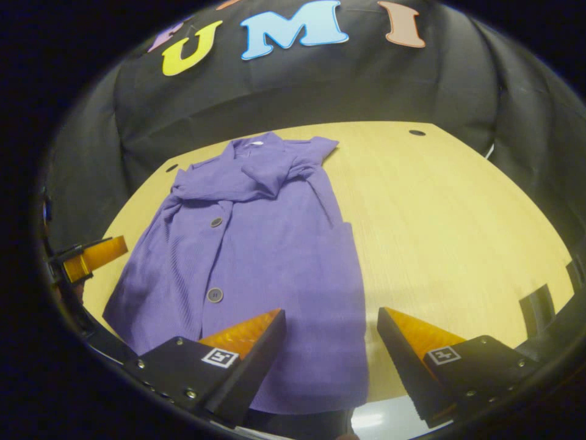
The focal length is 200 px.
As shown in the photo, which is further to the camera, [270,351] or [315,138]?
[315,138]

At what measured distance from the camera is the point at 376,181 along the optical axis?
30.1 cm

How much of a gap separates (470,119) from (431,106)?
16.9 cm

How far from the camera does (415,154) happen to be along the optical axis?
0.352 metres

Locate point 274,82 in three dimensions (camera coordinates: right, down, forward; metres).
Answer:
(-0.091, -0.511, 0.495)

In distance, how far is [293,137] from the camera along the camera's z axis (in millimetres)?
541

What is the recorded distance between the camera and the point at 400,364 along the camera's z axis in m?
0.071

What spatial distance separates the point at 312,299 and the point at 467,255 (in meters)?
0.195

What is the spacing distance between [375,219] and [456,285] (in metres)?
0.141

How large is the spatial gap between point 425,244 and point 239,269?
0.738 feet

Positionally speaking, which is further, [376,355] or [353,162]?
[353,162]

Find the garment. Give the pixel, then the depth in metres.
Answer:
(257, 244), 0.242 metres

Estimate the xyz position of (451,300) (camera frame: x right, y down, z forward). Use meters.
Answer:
(0.156, 0.095, 0.134)

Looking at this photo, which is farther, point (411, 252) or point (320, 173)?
point (320, 173)

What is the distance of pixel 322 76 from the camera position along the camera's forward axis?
0.462m

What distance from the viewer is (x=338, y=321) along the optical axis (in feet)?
0.505

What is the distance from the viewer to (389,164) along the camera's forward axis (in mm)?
335

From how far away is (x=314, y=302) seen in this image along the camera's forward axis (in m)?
0.173
